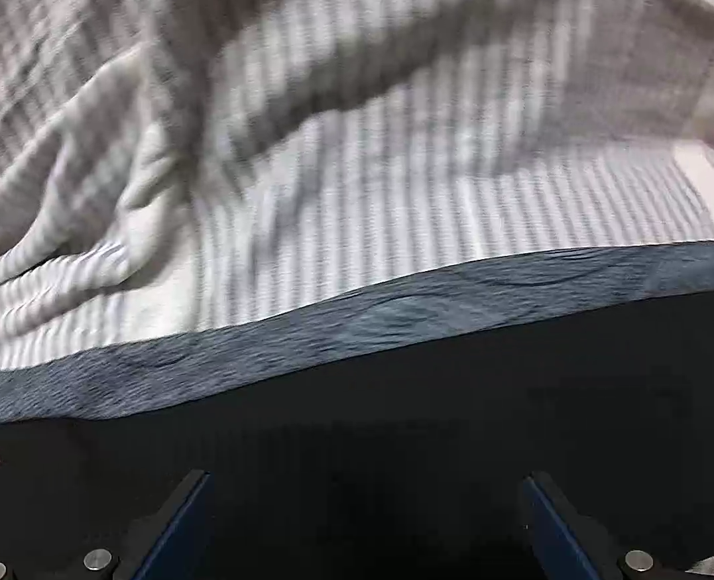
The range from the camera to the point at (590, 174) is 0.251 meters.
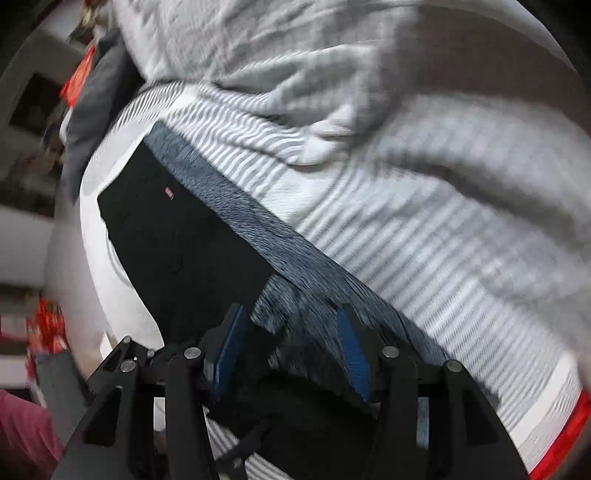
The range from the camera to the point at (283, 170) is 0.249 meters.
